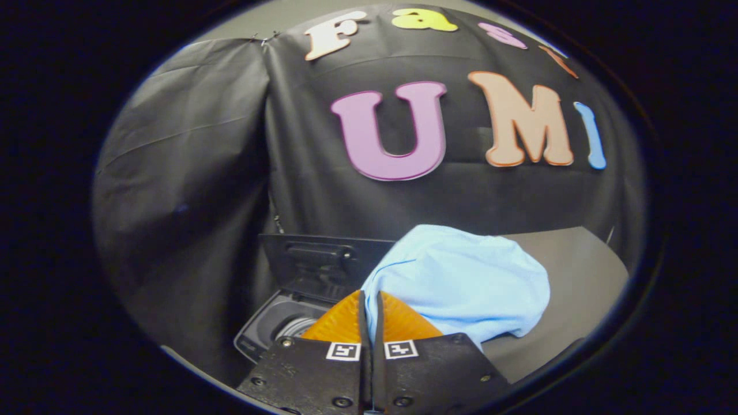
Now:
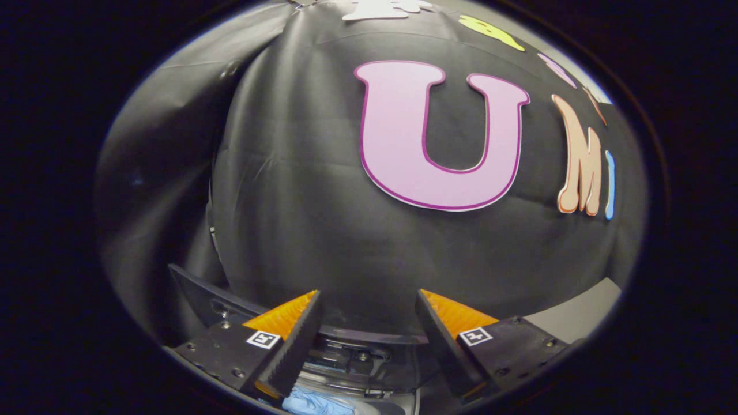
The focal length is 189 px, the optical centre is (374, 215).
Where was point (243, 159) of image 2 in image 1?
[287, 174]
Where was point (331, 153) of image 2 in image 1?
[334, 161]
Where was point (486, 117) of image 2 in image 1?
[413, 116]
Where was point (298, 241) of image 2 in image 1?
[329, 213]
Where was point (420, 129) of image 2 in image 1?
[376, 137]
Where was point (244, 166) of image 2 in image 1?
[289, 178]
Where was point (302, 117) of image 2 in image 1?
[312, 144]
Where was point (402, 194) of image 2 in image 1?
[377, 175]
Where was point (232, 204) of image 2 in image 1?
[287, 200]
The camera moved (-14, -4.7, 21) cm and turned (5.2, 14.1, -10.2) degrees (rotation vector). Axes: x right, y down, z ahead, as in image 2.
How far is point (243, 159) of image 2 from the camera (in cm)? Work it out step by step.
Match in image 1: (287, 174)
Lens distortion: too large to triangulate
Depth by eye ≈ 26.2 cm
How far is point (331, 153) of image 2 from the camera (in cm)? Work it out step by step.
Match in image 1: (334, 161)
Lens distortion: too large to triangulate
Depth by eye ≈ 28.2 cm
